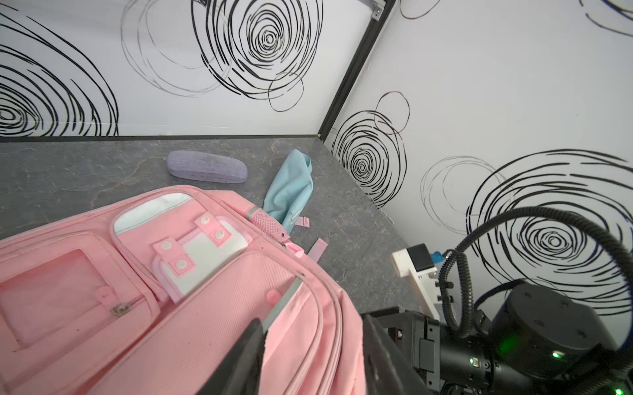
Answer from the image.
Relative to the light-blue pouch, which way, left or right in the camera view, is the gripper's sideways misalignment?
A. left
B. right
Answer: B.
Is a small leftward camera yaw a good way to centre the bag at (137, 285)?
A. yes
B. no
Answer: A.
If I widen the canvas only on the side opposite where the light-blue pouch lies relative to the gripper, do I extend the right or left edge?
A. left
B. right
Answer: B.
